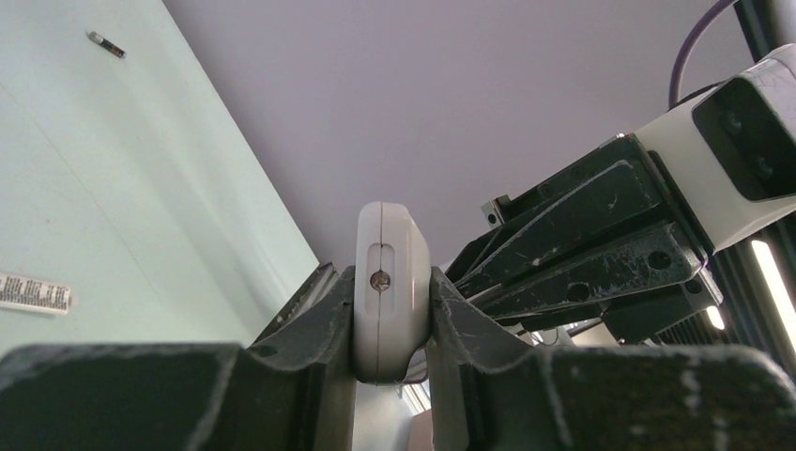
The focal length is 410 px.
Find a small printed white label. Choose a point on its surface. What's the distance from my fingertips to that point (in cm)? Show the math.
Where the fingertips would meet: pixel (396, 277), depth ≈ 14.9 cm
Small printed white label: pixel (31, 295), depth ≈ 26.8 cm
Ahead = object depth - fingertip depth = 26.8 - 14.9 = 11.9 cm
Right of the fingertips ≈ -24.6 cm
Down from the fingertips ≈ 2.8 cm
Total distance = √(ahead² + right² + down²) = √(11.9² + (-24.6)² + 2.8²) = 27.5 cm
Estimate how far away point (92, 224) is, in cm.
34.4
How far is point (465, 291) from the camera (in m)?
0.180
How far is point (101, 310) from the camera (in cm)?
31.2
